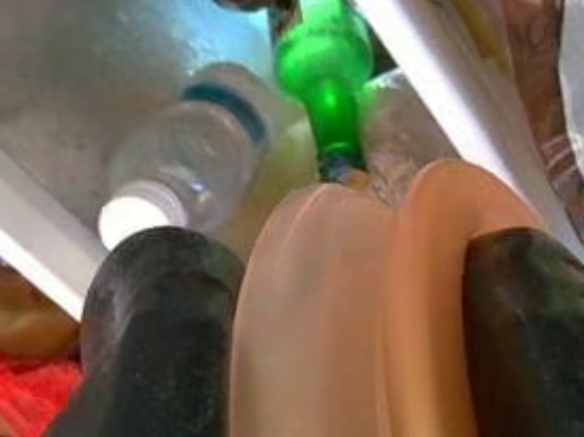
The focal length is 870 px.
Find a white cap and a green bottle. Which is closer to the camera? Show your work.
White cap: at (141, 203), depth ≈ 34.4 cm
Green bottle: at (327, 47), depth ≈ 56.1 cm
Depths: 34.4 < 56.1
Closer: white cap
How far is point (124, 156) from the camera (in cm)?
37.0
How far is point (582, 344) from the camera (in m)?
0.071
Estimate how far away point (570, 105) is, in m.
0.221
